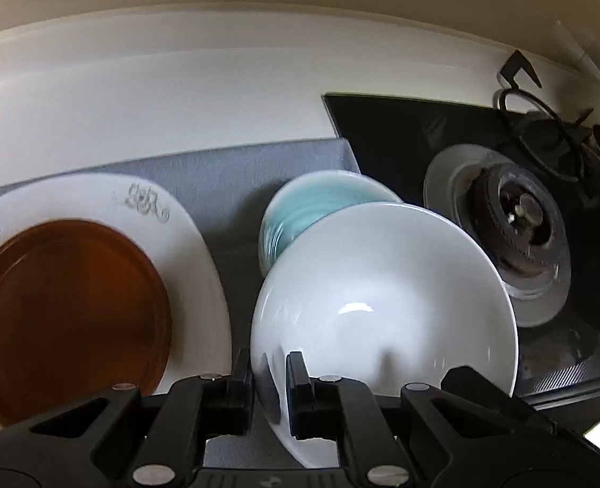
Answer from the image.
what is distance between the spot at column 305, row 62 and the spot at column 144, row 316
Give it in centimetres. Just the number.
31.8
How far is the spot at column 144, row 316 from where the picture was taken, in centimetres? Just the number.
23.3
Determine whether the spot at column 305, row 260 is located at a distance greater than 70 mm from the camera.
Yes.
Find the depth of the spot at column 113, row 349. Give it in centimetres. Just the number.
22.1
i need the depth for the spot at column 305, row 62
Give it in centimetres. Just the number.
40.8
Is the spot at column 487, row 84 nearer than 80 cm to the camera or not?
Yes.
